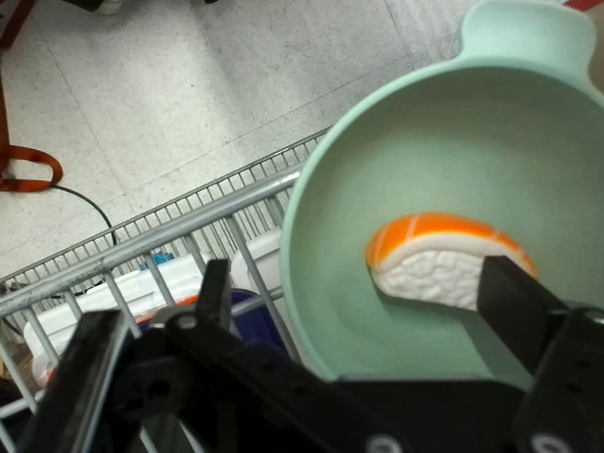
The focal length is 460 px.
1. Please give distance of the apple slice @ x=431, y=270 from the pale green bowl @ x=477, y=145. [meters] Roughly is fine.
Approximately 0.05 meters.
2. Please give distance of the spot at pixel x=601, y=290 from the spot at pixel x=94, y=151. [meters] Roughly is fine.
Approximately 0.89 meters.
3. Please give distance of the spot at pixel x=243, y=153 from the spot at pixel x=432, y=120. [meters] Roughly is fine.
Approximately 0.76 meters.
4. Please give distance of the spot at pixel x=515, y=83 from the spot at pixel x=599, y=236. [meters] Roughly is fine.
Approximately 0.06 meters.
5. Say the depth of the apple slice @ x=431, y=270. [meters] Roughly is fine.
It's about 0.17 meters away.
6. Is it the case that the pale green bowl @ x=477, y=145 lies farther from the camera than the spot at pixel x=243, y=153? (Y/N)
N
